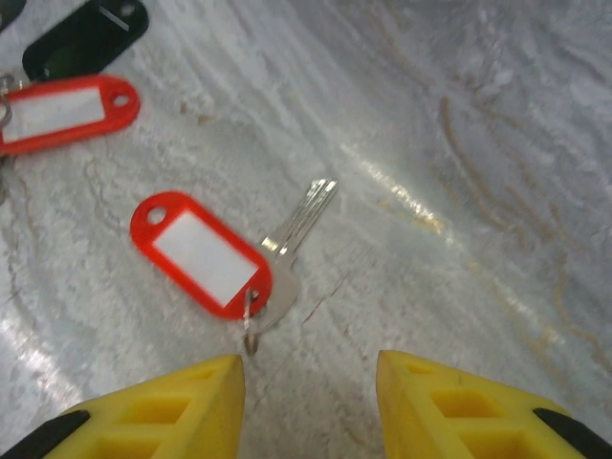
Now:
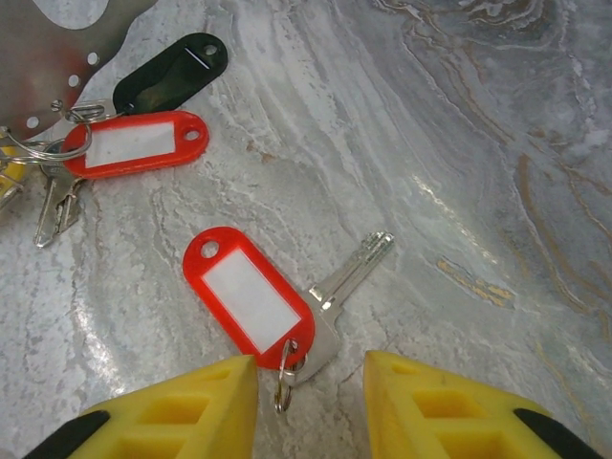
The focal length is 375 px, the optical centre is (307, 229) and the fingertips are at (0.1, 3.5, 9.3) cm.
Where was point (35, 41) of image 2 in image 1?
out of view
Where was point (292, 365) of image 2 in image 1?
[256, 312]
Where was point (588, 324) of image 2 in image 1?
[509, 240]
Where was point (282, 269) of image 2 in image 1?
[233, 225]
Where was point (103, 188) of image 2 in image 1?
[27, 165]
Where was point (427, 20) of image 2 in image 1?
out of view
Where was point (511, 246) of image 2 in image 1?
[440, 180]
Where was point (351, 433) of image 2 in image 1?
[318, 365]
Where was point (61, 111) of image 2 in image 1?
out of view
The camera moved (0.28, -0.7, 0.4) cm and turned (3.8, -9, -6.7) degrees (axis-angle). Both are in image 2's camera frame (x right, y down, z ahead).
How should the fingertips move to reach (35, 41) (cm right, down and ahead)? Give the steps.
Same point in image 1: out of view, so can't triangulate
Estimated depth ~ 11.2 cm
Right of the camera = (x - centre x) * depth / focal length = (35 - 307) * 11.2 / 375 = -8.1 cm
Down from the camera = (y - centre y) * depth / focal length = (41 - 229) * 11.2 / 375 = -5.6 cm
Offset = (right, down, depth) - fingertips = (-8.1, -5.6, 11.2) - (0.1, 3.5, 9.3) = (-8.2, -9.1, 1.9) cm
Between the fingers? no
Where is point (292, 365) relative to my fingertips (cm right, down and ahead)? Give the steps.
Same point in image 1: (256, 312)
Lens distortion: small
With the camera's turn undone = (256, 312) rotated by (-3.8, 9, 6.7) degrees = (304, 334)
Shift in y = 334 - 365 = -31 px
Pixels from centre = 334 - 229 = 105 px
Depth = (focal length * move down - pixels from centre * move ahead) / shift = (375 * (-0.7) - 105 * 0.4) / (-31) = (-262.5 - 42) / (-31) = -304.5 / (-31) = 9.8 cm
Right of the camera = (x - centre x) * depth / focal length = (292 - 307) * 9.8 / 375 = -0.4 cm
Down from the camera = (y - centre y) * depth / focal length = (365 - 229) * 9.8 / 375 = 3.6 cm
Offset = (right, down, depth) - fingertips = (-0.4, 3.6, 9.8) - (0.1, 3.5, 9.3) = (-0.5, 0.1, 0.5) cm
Between the fingers? yes
